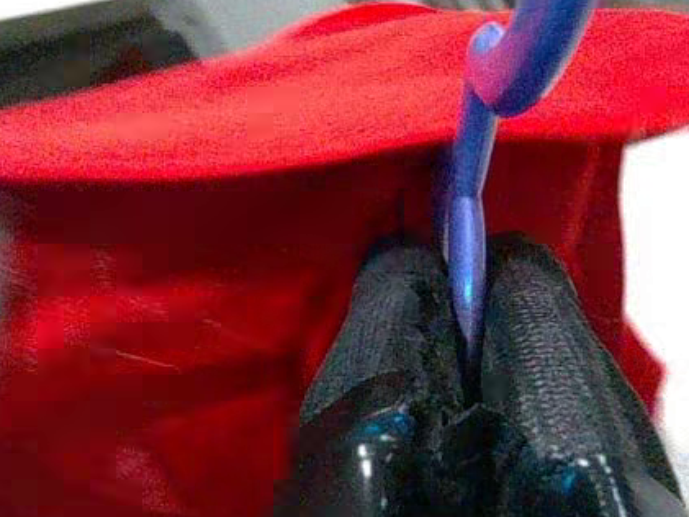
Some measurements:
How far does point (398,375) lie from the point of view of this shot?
roughly 2.5 in
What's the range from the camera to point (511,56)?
roughly 2.3 in
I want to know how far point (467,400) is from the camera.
roughly 2.8 in
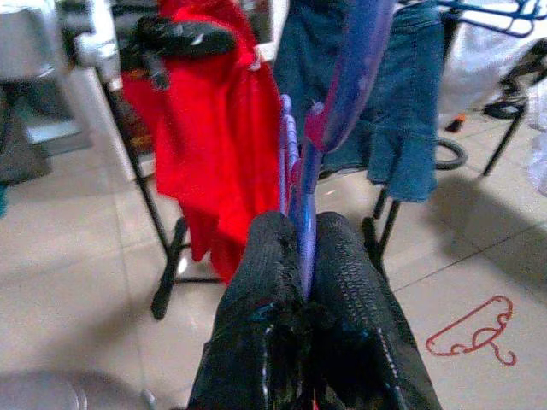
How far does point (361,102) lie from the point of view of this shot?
roughly 2.2 in
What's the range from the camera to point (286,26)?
roughly 28.2 in
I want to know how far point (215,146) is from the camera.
roughly 13.0 in
